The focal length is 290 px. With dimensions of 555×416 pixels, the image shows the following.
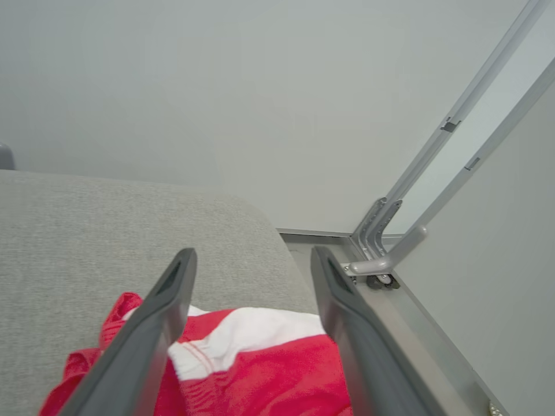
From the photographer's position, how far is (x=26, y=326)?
0.169 m

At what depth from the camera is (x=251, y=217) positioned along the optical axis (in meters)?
0.353

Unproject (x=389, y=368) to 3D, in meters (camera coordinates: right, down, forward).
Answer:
(0.024, 0.035, 0.064)

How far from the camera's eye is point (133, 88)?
0.471 meters

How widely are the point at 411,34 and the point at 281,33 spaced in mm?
272

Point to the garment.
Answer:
(251, 357)

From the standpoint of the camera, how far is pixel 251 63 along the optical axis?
20.27 inches

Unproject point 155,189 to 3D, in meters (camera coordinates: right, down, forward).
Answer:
(-0.146, -0.022, 0.327)

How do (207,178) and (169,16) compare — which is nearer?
(169,16)

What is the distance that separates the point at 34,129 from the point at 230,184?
398 mm

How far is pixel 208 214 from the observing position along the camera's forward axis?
327 mm

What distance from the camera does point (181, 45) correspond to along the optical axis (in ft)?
1.487

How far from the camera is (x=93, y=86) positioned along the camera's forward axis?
44.8 centimetres

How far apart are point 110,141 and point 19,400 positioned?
1.575 ft

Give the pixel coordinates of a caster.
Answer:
(377, 283)

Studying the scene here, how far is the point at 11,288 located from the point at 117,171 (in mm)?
427

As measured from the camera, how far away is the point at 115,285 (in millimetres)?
214

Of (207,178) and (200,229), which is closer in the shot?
(200,229)

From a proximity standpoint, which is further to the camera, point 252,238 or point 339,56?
point 339,56
